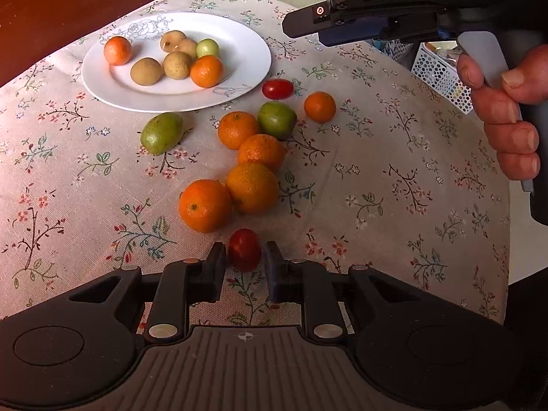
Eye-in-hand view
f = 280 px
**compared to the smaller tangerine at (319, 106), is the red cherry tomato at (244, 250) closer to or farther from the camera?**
closer

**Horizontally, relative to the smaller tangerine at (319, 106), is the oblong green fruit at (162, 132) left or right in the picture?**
left

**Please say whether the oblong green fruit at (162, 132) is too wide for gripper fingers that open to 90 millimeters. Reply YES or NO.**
NO

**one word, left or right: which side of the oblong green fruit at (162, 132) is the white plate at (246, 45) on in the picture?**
right

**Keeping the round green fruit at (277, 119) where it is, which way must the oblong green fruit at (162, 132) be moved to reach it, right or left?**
right

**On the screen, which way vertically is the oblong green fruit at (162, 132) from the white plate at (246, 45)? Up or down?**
down

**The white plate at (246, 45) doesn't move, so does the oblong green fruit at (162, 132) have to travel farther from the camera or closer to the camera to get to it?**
farther

